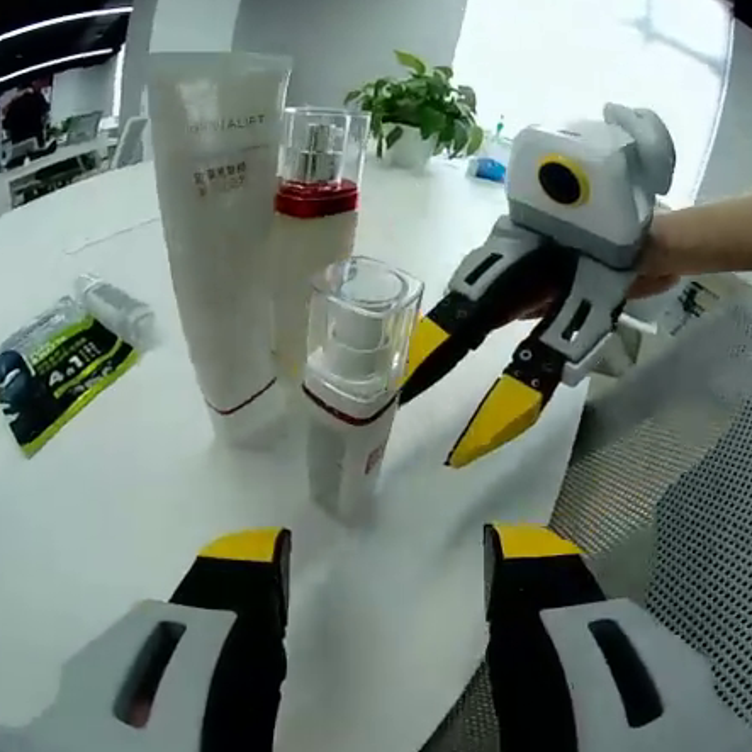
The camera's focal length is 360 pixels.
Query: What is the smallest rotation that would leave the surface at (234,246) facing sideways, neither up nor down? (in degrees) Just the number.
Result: 4
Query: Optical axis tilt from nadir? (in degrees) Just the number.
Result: 47
